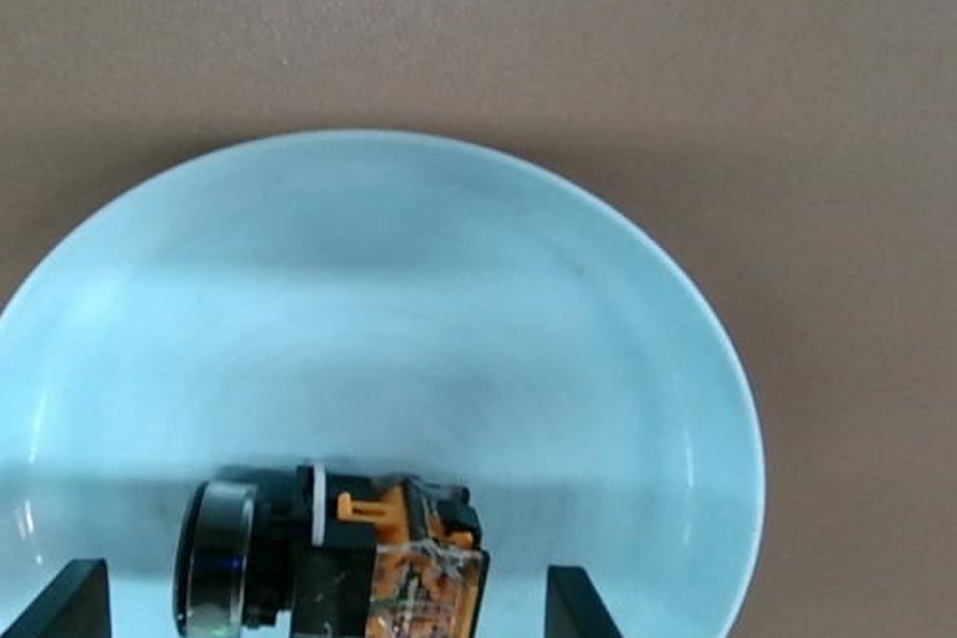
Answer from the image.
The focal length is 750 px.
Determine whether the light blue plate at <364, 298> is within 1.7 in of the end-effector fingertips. no
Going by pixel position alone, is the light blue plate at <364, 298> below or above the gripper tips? above
